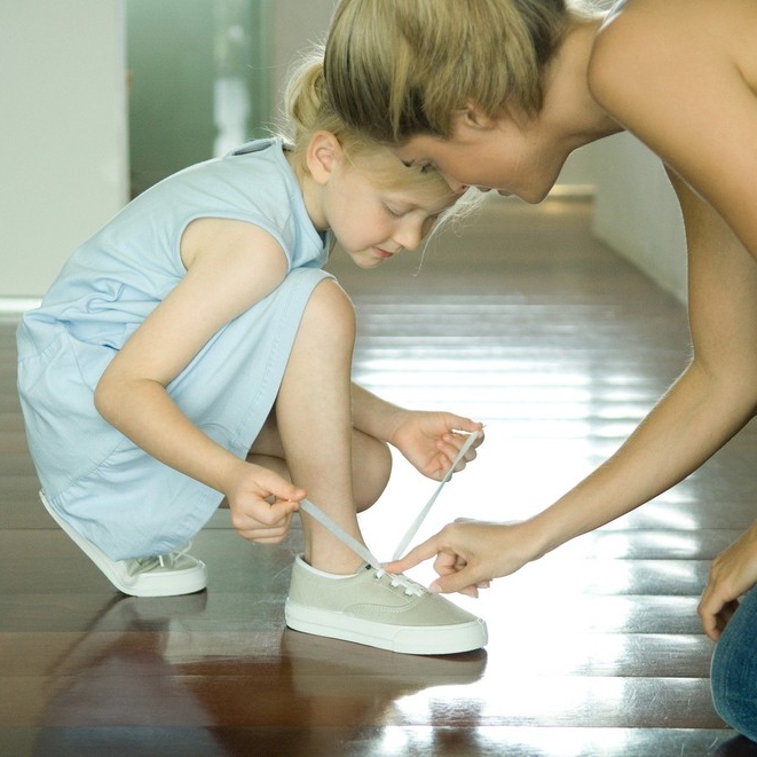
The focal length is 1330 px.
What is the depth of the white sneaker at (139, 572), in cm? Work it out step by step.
Edge pixels: (42, 505), (207, 570)
Actual size parallel to the image plane ≈ 19.1 cm
Size in pixels = √((207 − 42)² + (570 − 505)²) = 177 px
Depth = focal length × actual size ÷ size in pixels = 1330 × 19.1 ÷ 177 = 143.5 cm
